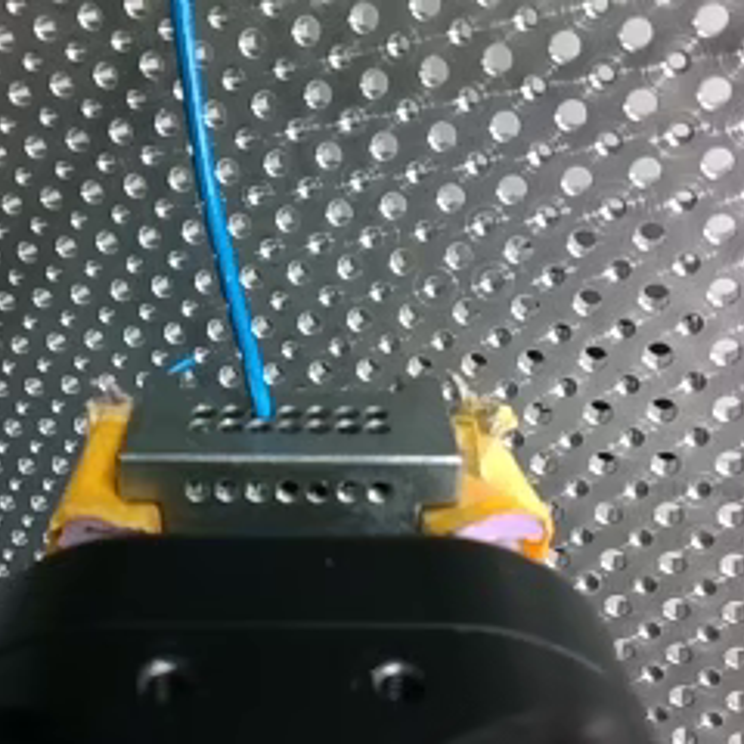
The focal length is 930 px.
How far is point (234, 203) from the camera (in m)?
0.341
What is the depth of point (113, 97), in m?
0.343
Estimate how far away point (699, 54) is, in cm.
26.7
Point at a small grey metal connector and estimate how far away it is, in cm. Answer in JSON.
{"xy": [286, 435], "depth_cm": 11.4}
